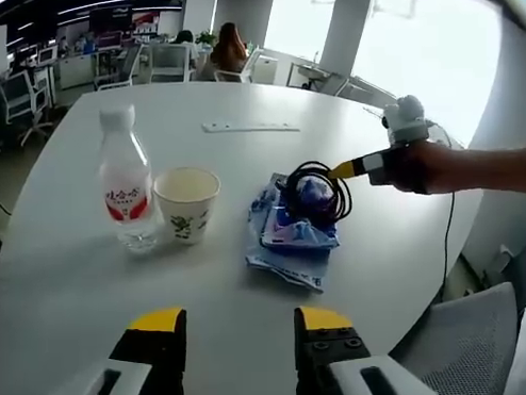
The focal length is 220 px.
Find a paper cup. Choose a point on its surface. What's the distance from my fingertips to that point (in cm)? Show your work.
Where the fingertips would meet: pixel (236, 299), depth ≈ 12.4 cm
Paper cup: pixel (185, 192), depth ≈ 27.2 cm
Ahead = object depth − fingertip depth = 27.2 − 12.4 = 14.8 cm
Right of the fingertips ≈ -6.5 cm
Down from the fingertips ≈ -7.6 cm
Distance = √(ahead² + right² + down²) = √(14.8² + (-6.5)² + (-7.6)²) = 17.9 cm
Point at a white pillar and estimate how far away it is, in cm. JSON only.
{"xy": [197, 22], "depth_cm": 403.3}
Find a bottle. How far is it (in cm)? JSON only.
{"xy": [124, 168], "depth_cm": 17.8}
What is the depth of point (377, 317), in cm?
23.4
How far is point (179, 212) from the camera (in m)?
0.235
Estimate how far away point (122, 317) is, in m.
0.195
